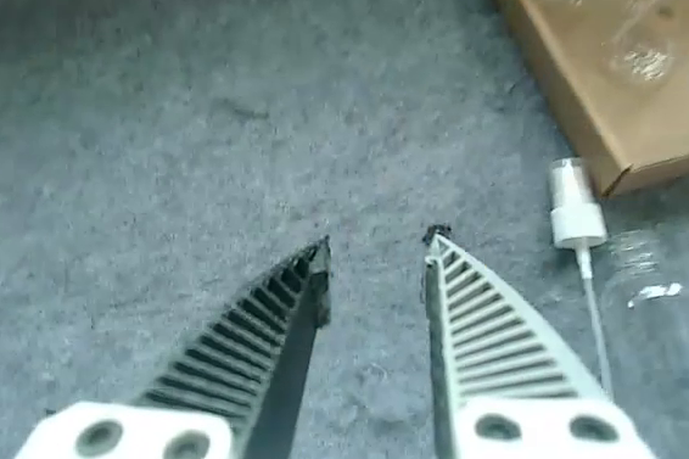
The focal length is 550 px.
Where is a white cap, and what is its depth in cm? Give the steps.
Position in the image: (576, 213)
Edges: (569, 158), (582, 247)
Size in the image = sqrt((582 - 569)^2 + (247 - 158)^2) = 90 px
True size ≈ 4.4 cm
Depth = focal length * true size / size in the image = 550 * 4.4 / 90 = 26.9 cm
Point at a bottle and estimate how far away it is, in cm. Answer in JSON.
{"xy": [666, 331], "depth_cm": 25.0}
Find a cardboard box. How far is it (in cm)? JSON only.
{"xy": [638, 136], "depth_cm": 28.3}
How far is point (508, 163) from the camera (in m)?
0.290
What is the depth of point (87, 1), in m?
0.383
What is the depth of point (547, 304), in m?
0.262
